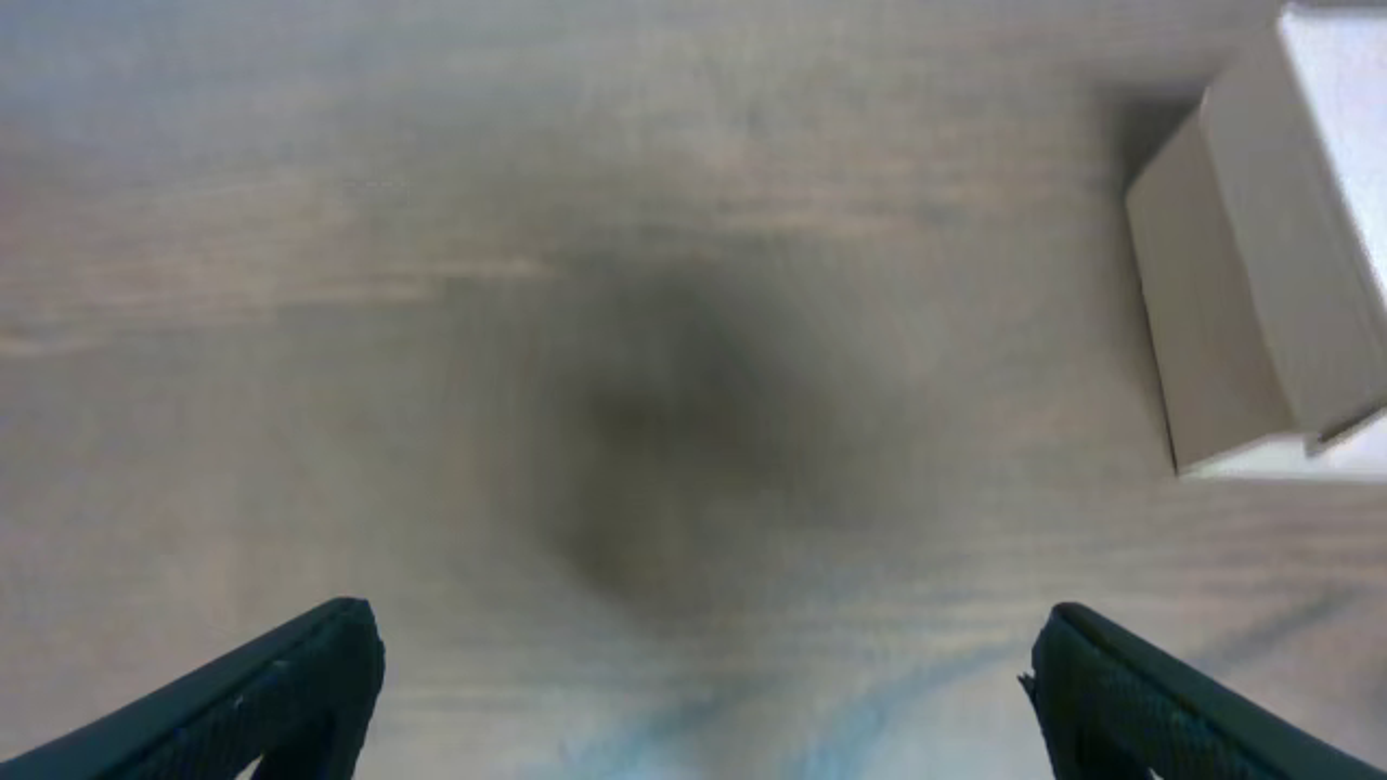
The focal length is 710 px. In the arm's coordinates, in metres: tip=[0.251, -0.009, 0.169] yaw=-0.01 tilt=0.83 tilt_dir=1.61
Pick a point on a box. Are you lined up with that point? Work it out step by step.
Box: at (1260, 193)
Spot straight below the gripper: (716, 655)
Offset right in the image ≈ 0.184 m
Offset up in the image ≈ 0.146 m
Image right, in the arm's axes = (cos(yaw), sin(yaw)) = (cos(-0.01), sin(-0.01)) = (1.000, -0.010)
Image up, in the arm's axes = (-sin(yaw), cos(yaw)) = (0.010, 1.000)
Move = offset right * image right + offset up * image up = 0.184 * (1.000, -0.010) + 0.146 * (0.010, 1.000) = (0.185, 0.144) m
Target = tip + move = (0.251, -0.009) + (0.185, 0.144) = (0.436, 0.135) m
Length of the move = sqrt(0.185^2 + 0.144^2) = 0.234 m
Lined up (within 0.02 m)? 0.234 >= 0.02, so no
